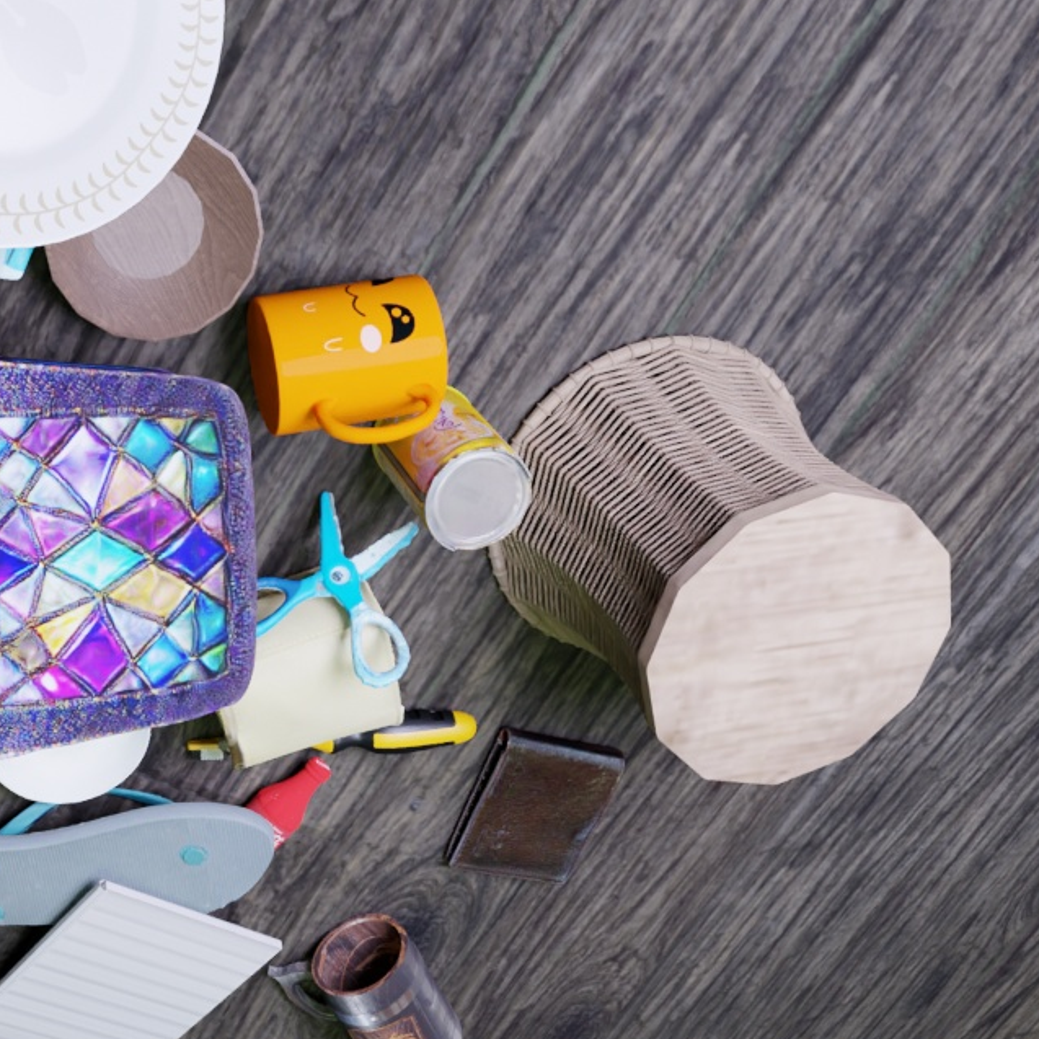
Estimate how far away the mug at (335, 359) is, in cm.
83.1
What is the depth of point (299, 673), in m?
0.90
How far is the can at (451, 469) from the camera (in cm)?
87.9
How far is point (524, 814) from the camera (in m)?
1.06
